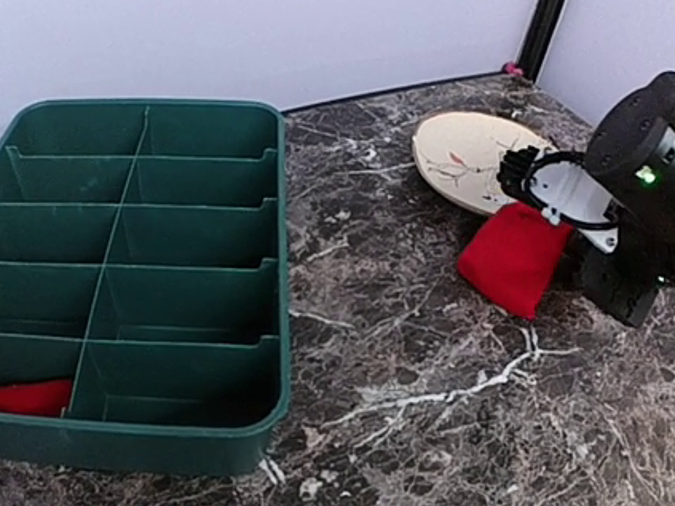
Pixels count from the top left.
Please tell me the depth of the spot at pixel (63, 75) as seen from the camera. The spot at pixel (63, 75) lies at roughly 45.1 cm from the camera.
Who's farther from the camera here, the spot at pixel (139, 157) or the spot at pixel (401, 479)? Measured from the camera, the farther of the spot at pixel (139, 157) and the spot at pixel (401, 479) is the spot at pixel (139, 157).
What's the distance to the spot at pixel (299, 85) from the camera position? The range from the camera to the spot at pixel (299, 85) is 63.1 cm.
quick q: the spot at pixel (554, 10) under 180 cm from the cam? Yes
So how far away from us is the spot at pixel (605, 55) in this picture? In this image, the depth of the spot at pixel (605, 55) is roughly 75.0 cm.
Quick sanity check: the spot at pixel (141, 130) more than 19 cm out from the camera? Yes
